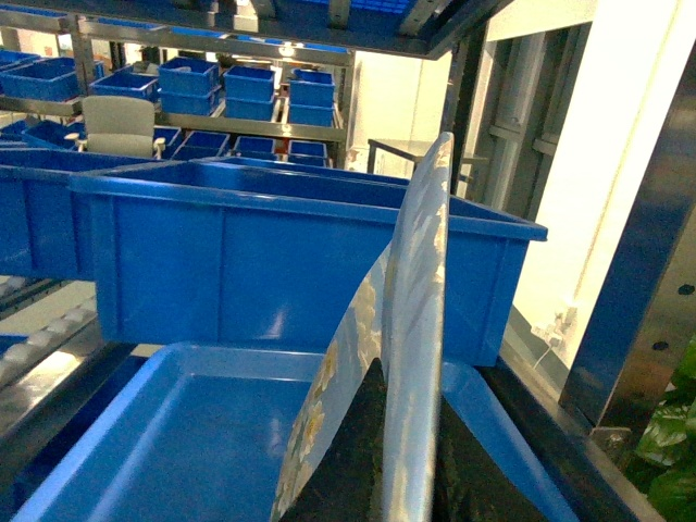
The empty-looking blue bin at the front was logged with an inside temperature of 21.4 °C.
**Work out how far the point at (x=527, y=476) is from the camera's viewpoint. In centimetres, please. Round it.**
32 cm

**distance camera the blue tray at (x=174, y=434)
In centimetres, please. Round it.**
36 cm

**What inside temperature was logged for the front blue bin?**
The logged inside temperature was 21.4 °C.

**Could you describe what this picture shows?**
A thin, pale blue and beige curved object rises in front of a blue bin, with more blue bins on metal racks behind it.

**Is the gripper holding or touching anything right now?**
It seems to be holding a thin, curved, pale blue and beige object, with dark gripper parts visible at the bottom.

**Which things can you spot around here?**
I can see many blue plastic bins, metal racks, a roller track, a pale chair back, a white wall panel and some green leafy shapes at the right edge.

